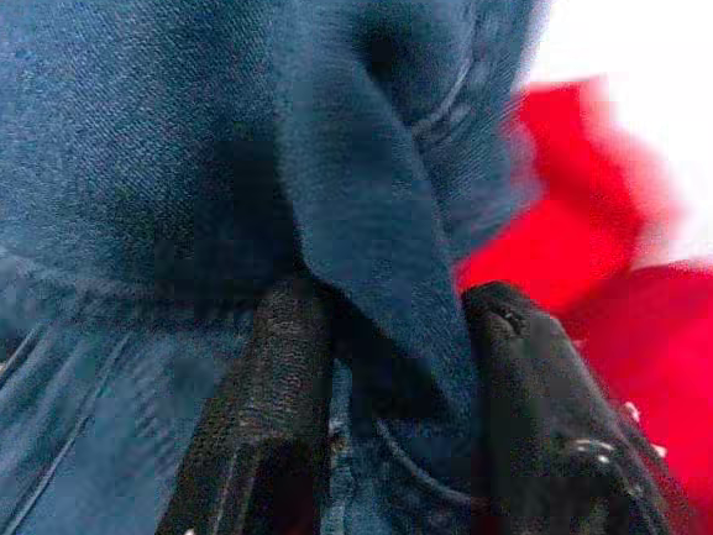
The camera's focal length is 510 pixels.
camera depth of point (408, 419):
7.9 cm.
depth of point (510, 486):
6.5 cm.
point (104, 433) minus point (393, 332) depth:
8.7 cm.
